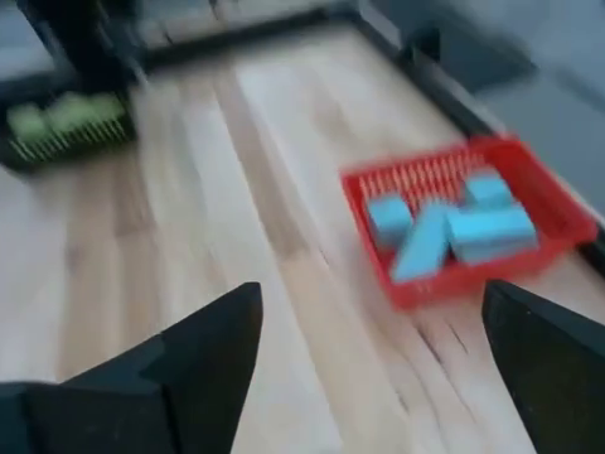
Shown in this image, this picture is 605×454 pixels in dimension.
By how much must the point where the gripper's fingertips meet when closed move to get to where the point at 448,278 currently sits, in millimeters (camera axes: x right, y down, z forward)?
(77, 14, 156)

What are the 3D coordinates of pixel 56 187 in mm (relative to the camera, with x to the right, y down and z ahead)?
(-254, -41, 442)

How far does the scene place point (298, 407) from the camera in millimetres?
259

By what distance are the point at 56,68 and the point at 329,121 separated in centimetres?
36.2

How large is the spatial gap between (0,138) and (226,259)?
0.283m

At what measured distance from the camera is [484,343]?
26.6cm

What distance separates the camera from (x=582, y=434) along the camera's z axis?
0.217 ft

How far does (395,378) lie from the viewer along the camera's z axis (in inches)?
10.27

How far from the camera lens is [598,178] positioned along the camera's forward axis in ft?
3.808

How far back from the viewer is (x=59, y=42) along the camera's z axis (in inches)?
19.85

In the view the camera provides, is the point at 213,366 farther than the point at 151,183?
No

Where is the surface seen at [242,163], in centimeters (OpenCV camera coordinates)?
(-6.0, -6.5, 42.7)

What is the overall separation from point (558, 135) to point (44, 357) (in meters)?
1.493

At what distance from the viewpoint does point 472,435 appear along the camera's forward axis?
0.232 m

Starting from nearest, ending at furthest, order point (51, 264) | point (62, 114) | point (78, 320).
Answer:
point (78, 320) → point (51, 264) → point (62, 114)

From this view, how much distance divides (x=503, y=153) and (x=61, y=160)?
0.440 metres

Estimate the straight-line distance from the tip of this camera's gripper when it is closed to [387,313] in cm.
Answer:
19.5

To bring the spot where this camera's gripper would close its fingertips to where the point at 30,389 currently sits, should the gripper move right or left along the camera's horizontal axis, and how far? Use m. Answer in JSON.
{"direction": "left", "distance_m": 0.044}

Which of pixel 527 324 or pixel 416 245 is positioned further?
pixel 416 245

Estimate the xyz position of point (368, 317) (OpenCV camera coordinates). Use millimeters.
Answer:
(48, 65, 293)

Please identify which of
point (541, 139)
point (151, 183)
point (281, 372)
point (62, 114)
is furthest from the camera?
point (541, 139)

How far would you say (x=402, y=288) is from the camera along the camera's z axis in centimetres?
26.8

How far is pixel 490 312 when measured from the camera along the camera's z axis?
9.8 cm

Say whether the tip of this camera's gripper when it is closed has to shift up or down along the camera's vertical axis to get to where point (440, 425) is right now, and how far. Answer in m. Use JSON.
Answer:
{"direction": "down", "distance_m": 0.101}

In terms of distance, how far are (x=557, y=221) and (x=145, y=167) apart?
391 millimetres

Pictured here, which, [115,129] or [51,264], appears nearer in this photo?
[51,264]

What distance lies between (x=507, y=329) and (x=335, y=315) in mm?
213
